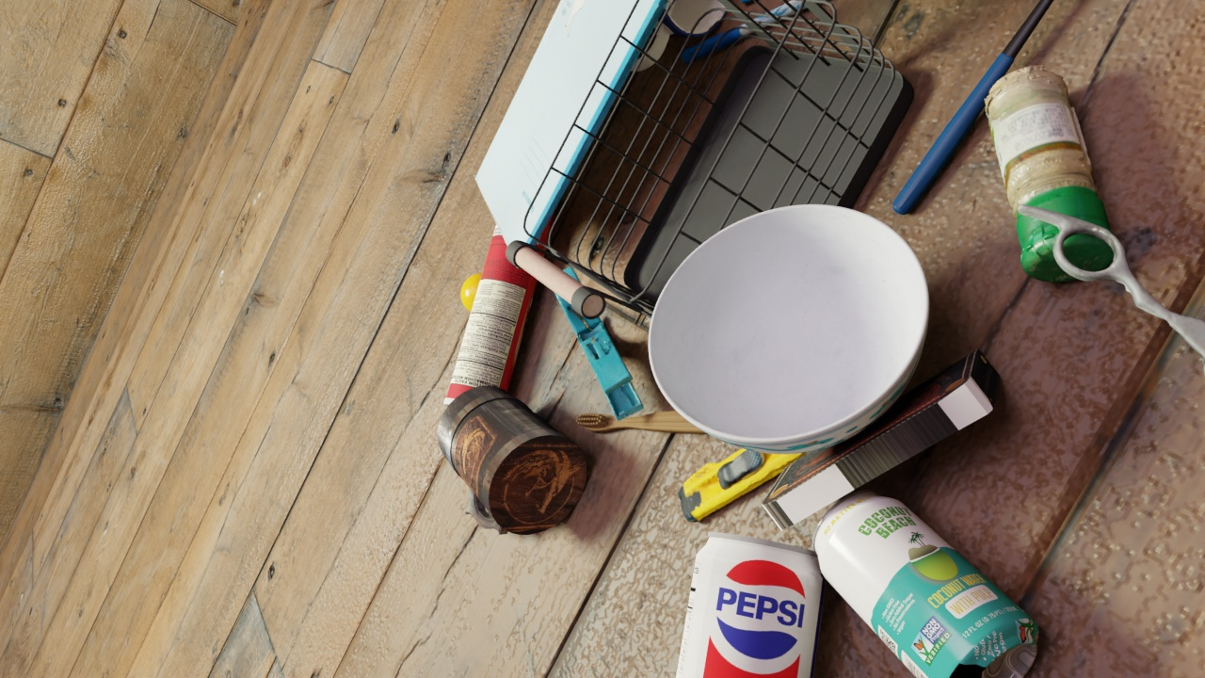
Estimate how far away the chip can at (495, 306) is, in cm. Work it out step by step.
Edge pixels: (497, 228), (451, 401)
Real span parallel to the image plane ~ 16.0 cm
Span in pixels = sqrt((497 - 451)**2 + (401 - 228)**2) = 179 px
Focal length ~ 860 px
Distance from the camera = focal length * real span / span in pixels = 860 * 16.0 / 179 = 76.9 cm
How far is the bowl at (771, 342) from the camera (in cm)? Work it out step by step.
Edge pixels: (649, 328), (927, 328)
Real span parallel to the image plane ~ 15.1 cm
Span in pixels = 927 - 649 = 278 px
Distance from the camera = focal length * real span / span in pixels = 860 * 15.1 / 278 = 46.7 cm
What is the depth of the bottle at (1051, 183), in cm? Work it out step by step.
Edge pixels: (1023, 67), (1073, 279)
Real span parallel to the image plane ~ 11.0 cm
Span in pixels = sqrt((1073 - 1023)**2 + (279 - 67)**2) = 218 px
Distance from the camera = focal length * real span / span in pixels = 860 * 11.0 / 218 = 43.4 cm
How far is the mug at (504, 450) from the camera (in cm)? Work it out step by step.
Edge pixels: (442, 414), (570, 514)
Real span parallel to the image plane ~ 12.7 cm
Span in pixels = sqrt((570 - 442)**2 + (514 - 414)**2) = 162 px
Distance from the camera = focal length * real span / span in pixels = 860 * 12.7 / 162 = 67.4 cm
